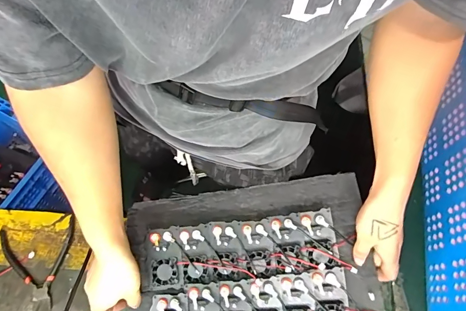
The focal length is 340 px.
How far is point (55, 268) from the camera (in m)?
0.55
